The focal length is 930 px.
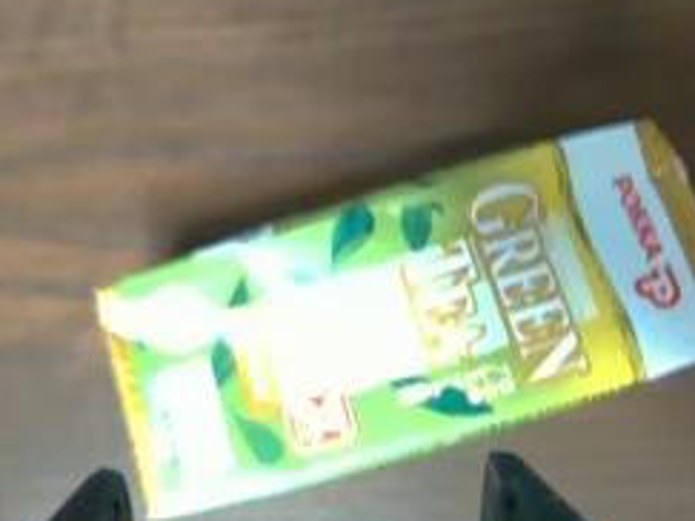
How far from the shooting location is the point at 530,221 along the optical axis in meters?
0.20

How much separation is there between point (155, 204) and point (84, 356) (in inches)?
1.78

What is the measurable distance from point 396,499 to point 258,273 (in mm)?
74

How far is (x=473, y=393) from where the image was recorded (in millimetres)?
196

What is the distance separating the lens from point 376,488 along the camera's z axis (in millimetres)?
239

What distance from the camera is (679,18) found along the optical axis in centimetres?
24.7

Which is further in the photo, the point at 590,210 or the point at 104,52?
the point at 104,52

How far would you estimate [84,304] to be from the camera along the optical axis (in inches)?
9.84

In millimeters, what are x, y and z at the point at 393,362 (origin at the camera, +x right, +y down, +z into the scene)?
(9, 21, 197)

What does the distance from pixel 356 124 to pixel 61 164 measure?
0.08 metres

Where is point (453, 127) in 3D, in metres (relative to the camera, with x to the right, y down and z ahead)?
(0.028, -0.036, 0.249)

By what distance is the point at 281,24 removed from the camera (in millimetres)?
256

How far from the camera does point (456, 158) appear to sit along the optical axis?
24.7 centimetres

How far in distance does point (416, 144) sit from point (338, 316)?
68 mm

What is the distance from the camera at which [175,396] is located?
201 millimetres

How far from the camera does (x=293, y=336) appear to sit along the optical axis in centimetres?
20.0

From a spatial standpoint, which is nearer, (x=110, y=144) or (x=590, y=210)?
(x=590, y=210)

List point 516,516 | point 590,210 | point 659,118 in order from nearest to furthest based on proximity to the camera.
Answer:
point 516,516
point 590,210
point 659,118

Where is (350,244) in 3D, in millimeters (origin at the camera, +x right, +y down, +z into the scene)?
(0, -4, 202)

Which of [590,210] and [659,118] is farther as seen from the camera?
[659,118]

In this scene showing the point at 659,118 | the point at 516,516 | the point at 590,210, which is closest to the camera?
the point at 516,516

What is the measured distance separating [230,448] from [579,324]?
0.08 metres

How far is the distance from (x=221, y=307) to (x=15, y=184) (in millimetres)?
90
